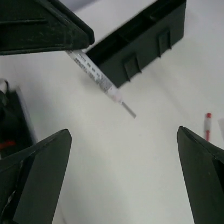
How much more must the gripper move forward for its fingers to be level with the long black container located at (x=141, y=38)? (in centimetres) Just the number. 27.3
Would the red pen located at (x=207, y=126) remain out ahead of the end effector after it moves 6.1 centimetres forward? Yes
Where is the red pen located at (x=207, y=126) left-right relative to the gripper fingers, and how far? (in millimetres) right: 148
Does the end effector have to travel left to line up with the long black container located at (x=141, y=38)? No
